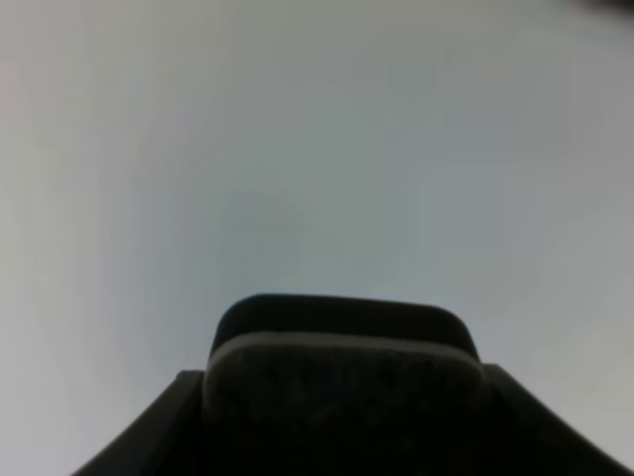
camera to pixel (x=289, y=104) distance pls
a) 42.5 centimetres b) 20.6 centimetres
b
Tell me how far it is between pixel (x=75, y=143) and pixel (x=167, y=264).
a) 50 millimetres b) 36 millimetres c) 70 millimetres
a
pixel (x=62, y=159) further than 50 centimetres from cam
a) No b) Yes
a
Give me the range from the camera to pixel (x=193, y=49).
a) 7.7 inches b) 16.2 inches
a
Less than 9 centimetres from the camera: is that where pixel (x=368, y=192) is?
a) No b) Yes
a
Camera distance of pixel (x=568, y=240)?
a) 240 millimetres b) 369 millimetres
a
